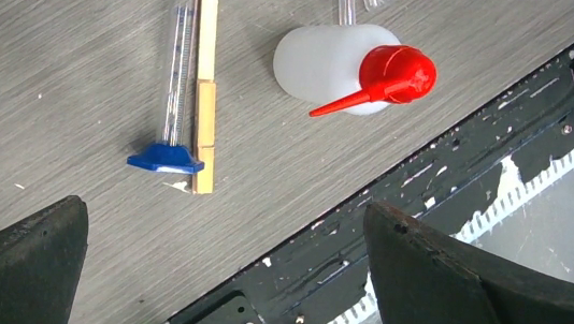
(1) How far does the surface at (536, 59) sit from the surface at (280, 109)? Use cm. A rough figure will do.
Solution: 28 centimetres
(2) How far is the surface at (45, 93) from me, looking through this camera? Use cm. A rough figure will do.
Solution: 31 centimetres
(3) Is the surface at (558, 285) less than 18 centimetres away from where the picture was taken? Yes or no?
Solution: yes
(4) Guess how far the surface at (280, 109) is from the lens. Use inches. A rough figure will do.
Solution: 15 inches
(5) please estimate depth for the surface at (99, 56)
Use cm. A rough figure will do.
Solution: 32 centimetres
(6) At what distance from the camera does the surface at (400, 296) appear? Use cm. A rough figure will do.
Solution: 12 centimetres
